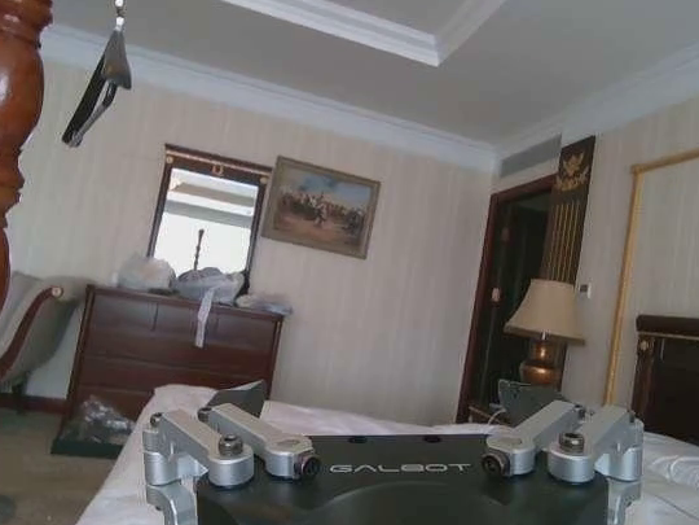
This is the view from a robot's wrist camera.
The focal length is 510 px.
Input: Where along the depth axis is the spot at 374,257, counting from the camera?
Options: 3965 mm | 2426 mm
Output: 3965 mm
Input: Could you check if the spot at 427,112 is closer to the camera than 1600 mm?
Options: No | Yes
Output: No
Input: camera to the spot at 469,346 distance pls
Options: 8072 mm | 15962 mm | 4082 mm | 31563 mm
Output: 4082 mm
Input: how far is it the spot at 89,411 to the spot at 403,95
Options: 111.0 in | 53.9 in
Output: 111.0 in
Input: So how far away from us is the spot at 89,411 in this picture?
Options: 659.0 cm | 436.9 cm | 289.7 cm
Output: 289.7 cm
